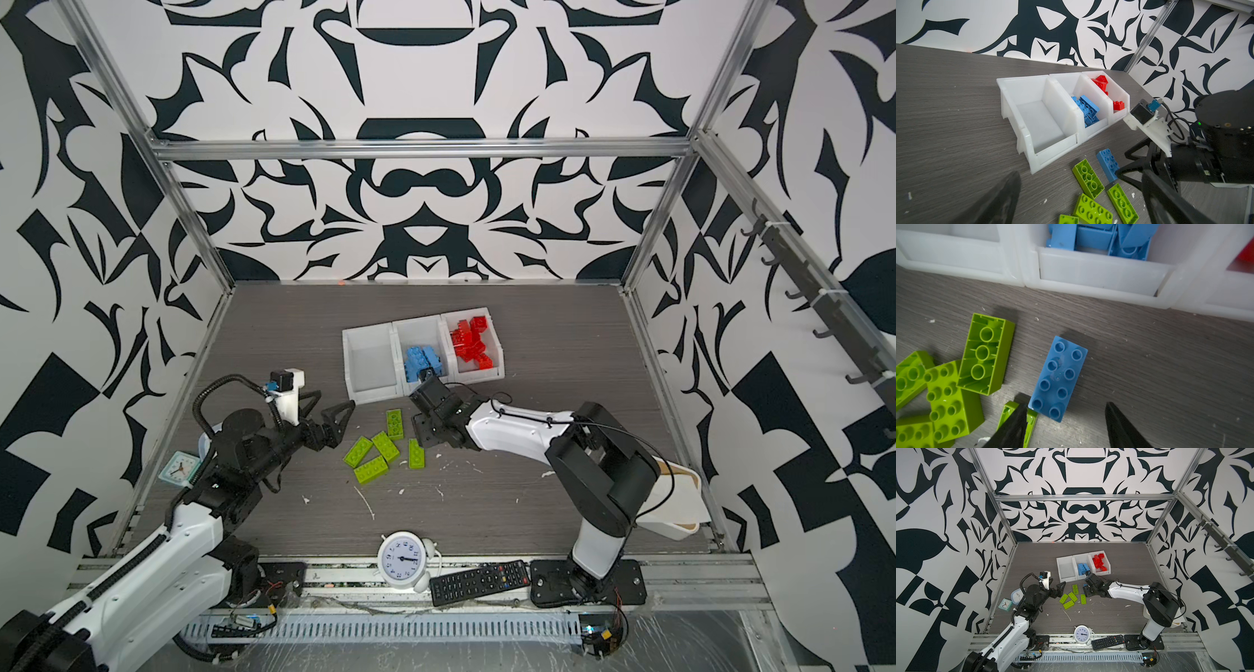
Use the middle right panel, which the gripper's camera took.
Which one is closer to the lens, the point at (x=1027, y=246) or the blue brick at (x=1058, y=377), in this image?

the point at (x=1027, y=246)

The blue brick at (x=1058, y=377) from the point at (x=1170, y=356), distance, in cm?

11.0 centimeters

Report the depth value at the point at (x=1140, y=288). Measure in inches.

3.6 inches

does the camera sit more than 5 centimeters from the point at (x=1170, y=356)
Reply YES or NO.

YES

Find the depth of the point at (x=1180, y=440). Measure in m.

0.117 meters

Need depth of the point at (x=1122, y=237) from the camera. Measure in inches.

4.1 inches

